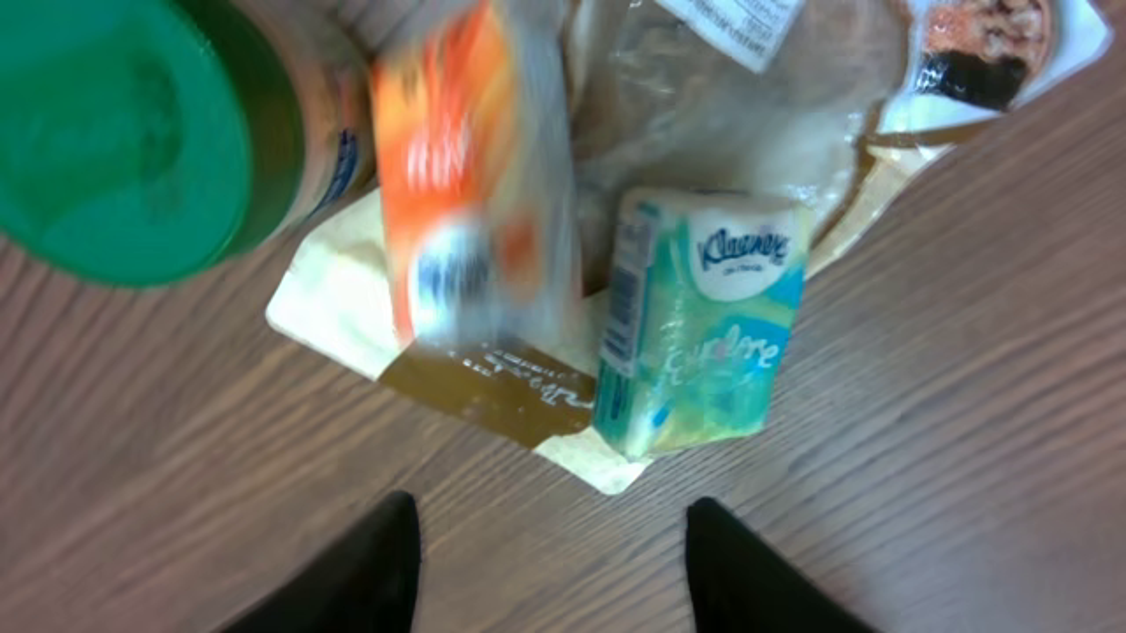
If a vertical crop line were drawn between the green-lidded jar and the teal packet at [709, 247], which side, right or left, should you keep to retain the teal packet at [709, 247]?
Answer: right
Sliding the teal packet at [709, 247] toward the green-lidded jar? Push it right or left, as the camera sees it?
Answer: left
